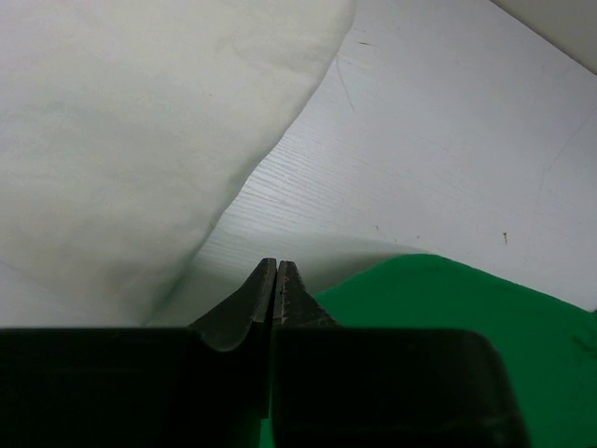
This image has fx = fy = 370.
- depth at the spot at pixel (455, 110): 29 centimeters
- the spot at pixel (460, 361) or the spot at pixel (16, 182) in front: the spot at pixel (460, 361)
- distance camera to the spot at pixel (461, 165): 29 centimeters
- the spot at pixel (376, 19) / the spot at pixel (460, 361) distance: 28 centimeters
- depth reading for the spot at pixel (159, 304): 21 centimeters
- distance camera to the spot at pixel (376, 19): 26 centimeters
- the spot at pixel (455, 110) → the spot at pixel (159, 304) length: 26 centimeters
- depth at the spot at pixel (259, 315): 9 centimeters
